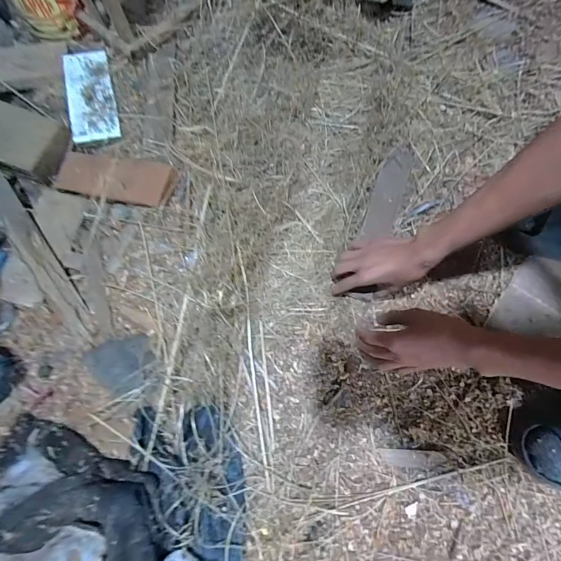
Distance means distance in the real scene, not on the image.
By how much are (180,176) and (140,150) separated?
11.1 cm

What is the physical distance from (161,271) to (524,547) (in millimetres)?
685

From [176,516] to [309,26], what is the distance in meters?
0.94

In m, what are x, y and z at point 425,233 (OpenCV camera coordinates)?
(0.190, -0.062, 0.441)

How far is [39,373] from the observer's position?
58.2 centimetres

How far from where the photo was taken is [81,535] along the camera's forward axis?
417mm

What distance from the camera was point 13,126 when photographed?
666 mm

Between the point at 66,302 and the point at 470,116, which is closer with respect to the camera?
the point at 66,302

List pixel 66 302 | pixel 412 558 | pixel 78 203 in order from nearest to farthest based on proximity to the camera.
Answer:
pixel 412 558, pixel 66 302, pixel 78 203

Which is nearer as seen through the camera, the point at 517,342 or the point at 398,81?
the point at 517,342

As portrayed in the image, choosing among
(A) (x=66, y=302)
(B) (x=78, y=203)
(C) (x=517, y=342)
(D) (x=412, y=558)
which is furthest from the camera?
(B) (x=78, y=203)

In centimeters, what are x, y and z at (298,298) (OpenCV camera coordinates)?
(3.1, 3.1, 58.1)

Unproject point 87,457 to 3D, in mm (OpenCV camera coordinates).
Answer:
(-291, 267, 508)

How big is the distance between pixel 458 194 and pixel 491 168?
9.4cm

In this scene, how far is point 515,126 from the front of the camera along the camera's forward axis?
67.7cm

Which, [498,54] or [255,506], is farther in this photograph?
[498,54]

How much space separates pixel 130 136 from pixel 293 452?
26.78 inches

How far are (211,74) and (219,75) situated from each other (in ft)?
0.08

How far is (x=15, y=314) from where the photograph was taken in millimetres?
619

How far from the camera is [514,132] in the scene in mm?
675

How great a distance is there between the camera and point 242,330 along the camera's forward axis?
1.817ft

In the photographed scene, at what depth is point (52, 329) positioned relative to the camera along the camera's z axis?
1.981ft

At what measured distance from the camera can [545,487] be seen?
472 mm
